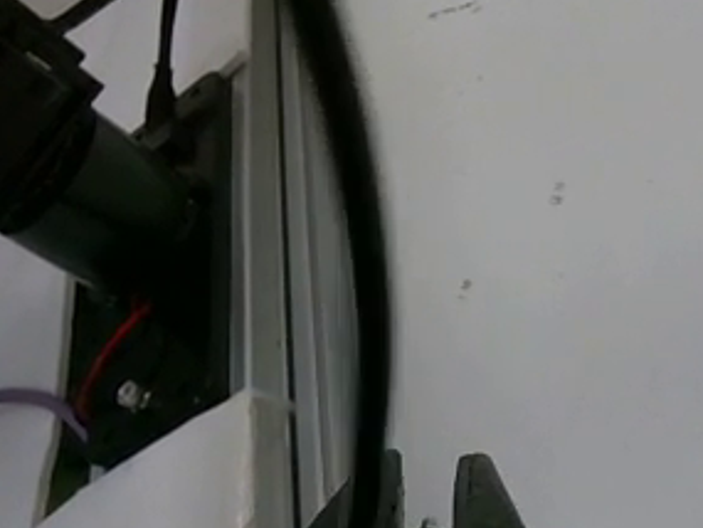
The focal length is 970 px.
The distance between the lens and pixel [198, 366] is 36.8cm.
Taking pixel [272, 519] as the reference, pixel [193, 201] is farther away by 11.3cm.
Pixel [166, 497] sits 34.1cm from the camera.
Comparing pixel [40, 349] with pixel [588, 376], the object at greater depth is pixel [40, 349].
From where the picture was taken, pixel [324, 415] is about 33.6cm away.
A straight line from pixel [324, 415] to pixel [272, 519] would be 4.2cm long.
